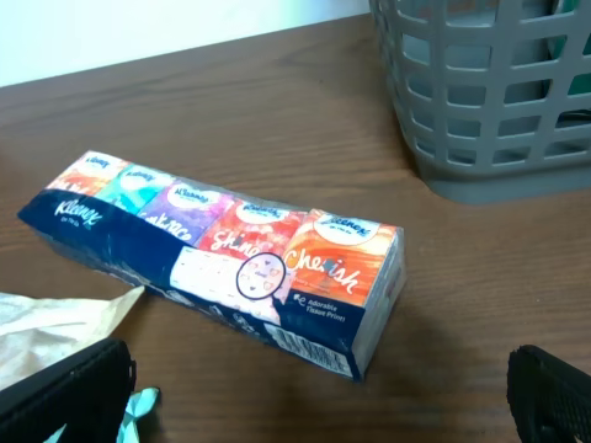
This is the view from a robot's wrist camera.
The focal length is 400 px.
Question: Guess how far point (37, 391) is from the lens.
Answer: Roughly 69 mm.

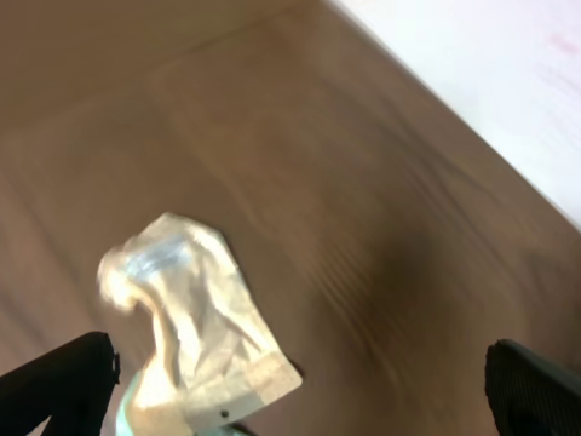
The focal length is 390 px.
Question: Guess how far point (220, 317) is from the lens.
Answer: Roughly 399 mm.

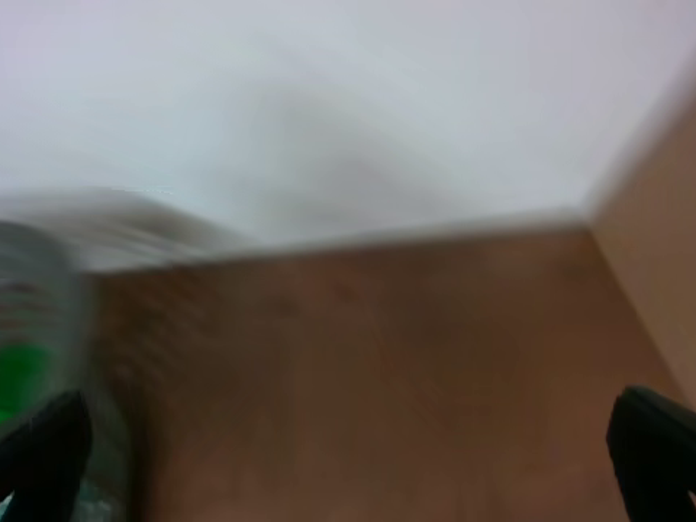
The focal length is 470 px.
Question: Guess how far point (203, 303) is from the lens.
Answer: Roughly 579 mm.

